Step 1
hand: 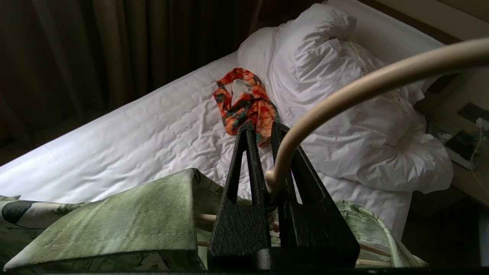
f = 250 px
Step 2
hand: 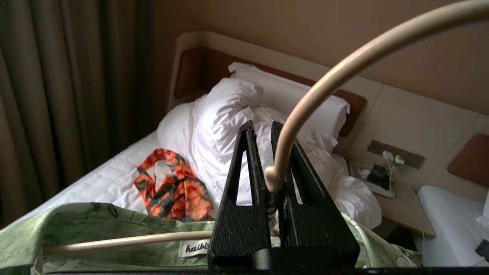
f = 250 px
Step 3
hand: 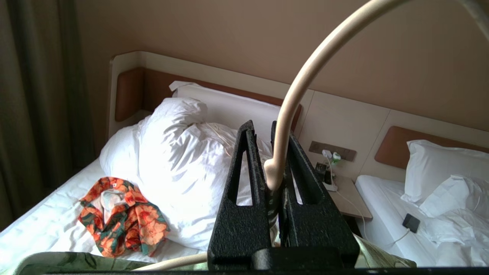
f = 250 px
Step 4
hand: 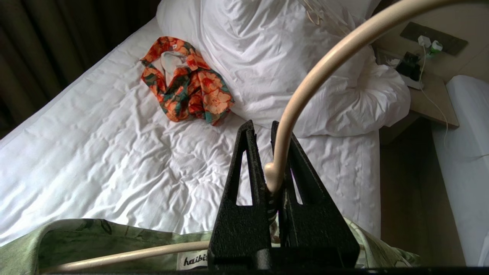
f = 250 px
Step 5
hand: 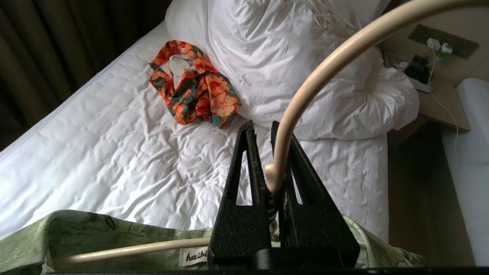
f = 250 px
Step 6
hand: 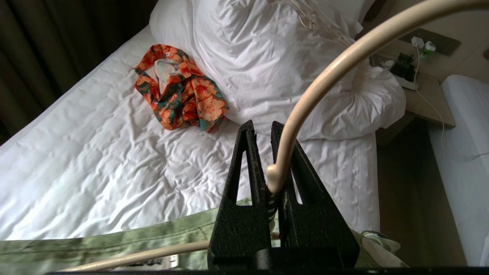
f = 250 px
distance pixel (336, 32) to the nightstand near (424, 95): 85cm
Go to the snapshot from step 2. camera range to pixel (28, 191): 139cm
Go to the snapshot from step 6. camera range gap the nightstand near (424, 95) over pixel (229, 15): 63cm
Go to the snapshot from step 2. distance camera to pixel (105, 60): 170cm
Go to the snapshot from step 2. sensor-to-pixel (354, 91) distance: 156cm
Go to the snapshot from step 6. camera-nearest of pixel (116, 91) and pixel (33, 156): Pixel (33, 156)
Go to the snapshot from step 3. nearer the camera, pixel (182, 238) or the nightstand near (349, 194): Pixel (182, 238)
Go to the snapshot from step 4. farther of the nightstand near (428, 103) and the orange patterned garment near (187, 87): The nightstand
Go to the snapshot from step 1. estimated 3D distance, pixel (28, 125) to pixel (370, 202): 197cm
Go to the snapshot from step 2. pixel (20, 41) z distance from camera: 118cm
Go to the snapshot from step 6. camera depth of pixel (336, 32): 95cm
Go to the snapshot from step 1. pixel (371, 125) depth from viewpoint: 94cm
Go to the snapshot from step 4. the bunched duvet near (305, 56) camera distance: 79cm
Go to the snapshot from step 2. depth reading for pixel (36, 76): 128cm
